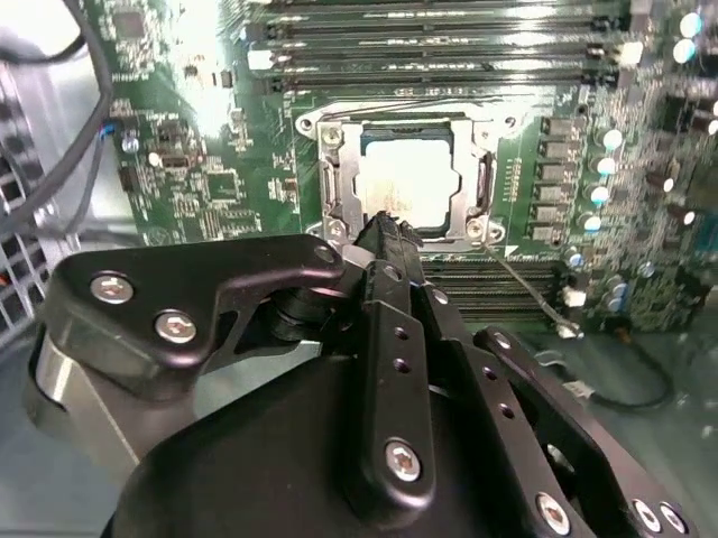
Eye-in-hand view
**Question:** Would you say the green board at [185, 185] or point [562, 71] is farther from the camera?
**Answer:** the green board at [185, 185]

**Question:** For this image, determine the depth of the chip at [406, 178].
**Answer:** 210 mm

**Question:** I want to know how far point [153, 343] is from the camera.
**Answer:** 65 mm

